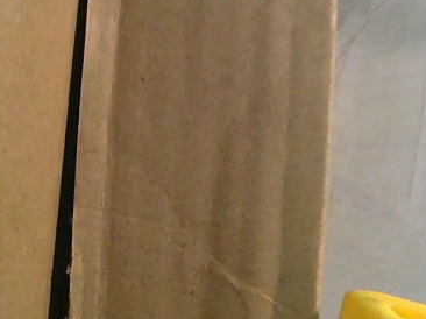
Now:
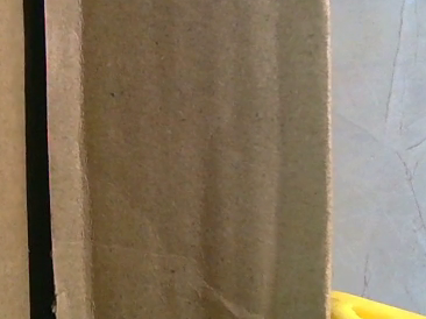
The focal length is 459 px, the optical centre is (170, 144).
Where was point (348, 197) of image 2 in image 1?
[373, 273]
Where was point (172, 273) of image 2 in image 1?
moved
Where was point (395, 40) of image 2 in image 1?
[417, 123]
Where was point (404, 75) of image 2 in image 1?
out of view
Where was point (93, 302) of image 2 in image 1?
moved
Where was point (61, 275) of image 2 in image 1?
moved
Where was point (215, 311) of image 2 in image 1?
moved
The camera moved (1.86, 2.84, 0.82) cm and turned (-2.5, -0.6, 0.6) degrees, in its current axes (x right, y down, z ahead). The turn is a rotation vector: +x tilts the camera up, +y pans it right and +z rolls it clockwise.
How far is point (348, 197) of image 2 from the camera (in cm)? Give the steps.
Same point in image 1: (373, 273)
Lens distortion: small
Corrected for the turn = (373, 273) rotated by (2.5, 0.6, -0.6) degrees = (378, 250)
Disparity in y = 250 - 197 = 53 px
Pixels from centre = 250 - 144 = 106 px
Depth = (focal length * move down - pixels from centre * move ahead) / disparity = (459 * 2.84 - 106 * 0.82) / 53 = (1303.56 - 86.92) / 53 = 1216.64 / 53 = 23.0 cm
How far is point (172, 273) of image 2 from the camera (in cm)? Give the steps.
Same point in image 1: it moved, so can't triangulate
Depth by eye: about 7.5 cm
